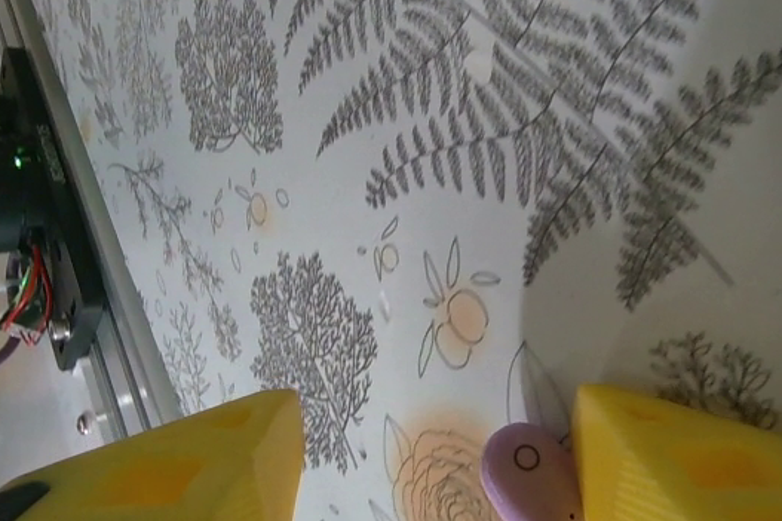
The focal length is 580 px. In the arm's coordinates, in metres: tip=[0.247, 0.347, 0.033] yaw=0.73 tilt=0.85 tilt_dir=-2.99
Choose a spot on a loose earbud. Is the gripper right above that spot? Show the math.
Loose earbud: at (530, 495)
Going straight down, the gripper lands at: (514, 381)
Gap right in the picture ~ 0.011 m
Gap up in the picture ~ -0.014 m
Picture right, in the arm's axes = (cos(yaw), sin(yaw)) = (cos(0.73), sin(0.73)) = (0.745, 0.667)
Picture up, in the arm's axes = (-sin(yaw), cos(yaw)) = (-0.667, 0.745)
Move = gap right * picture right + gap up * picture up = 0.011 * (0.745, 0.667) + (-0.014) * (-0.667, 0.745) = (0.018, -0.003) m
Goal = tip + move = (0.247, 0.347) + (0.018, -0.003) = (0.265, 0.344) m
Length of the move = sqrt(0.018**2 + (-0.003)**2) = 0.018 m
Lined up (within 0.02 m)? 0.018 < 0.02, so yes
